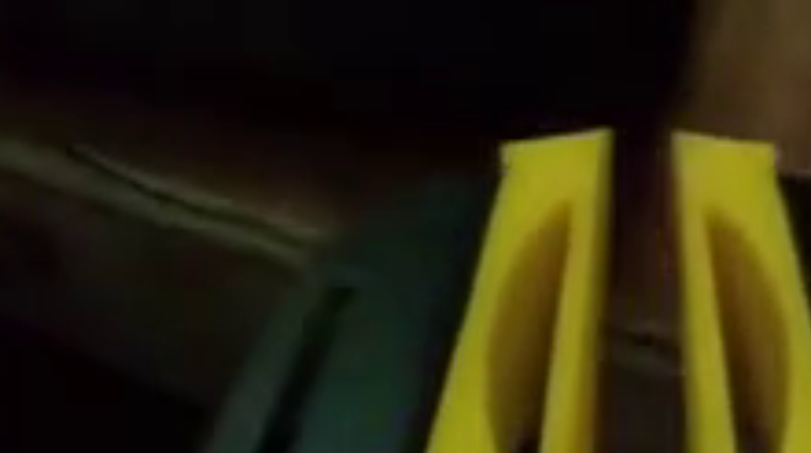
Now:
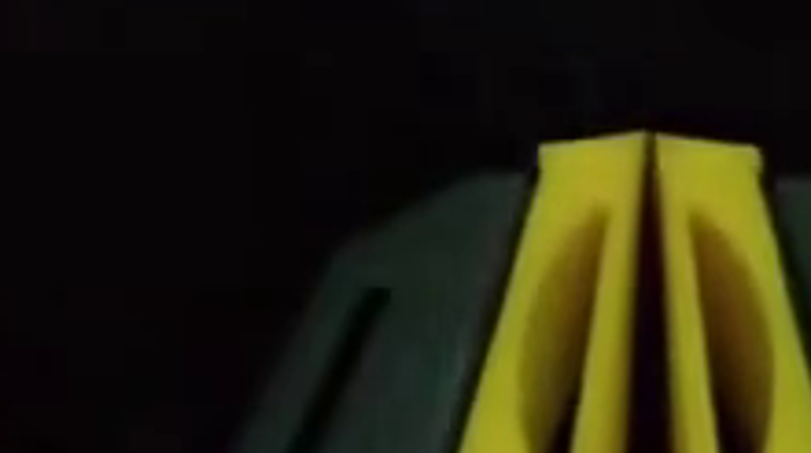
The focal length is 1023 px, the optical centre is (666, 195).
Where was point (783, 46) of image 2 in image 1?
out of view
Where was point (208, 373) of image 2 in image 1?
out of view
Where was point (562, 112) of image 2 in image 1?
out of view
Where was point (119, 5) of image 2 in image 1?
out of view
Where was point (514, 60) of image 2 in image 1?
out of view
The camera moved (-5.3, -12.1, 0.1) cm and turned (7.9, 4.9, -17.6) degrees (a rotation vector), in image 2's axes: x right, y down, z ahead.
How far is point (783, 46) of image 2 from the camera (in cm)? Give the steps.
Same point in image 1: out of view, so can't triangulate
Depth: about 27.3 cm
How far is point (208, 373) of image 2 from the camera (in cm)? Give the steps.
Same point in image 1: out of view, so can't triangulate
Depth: about 24.4 cm
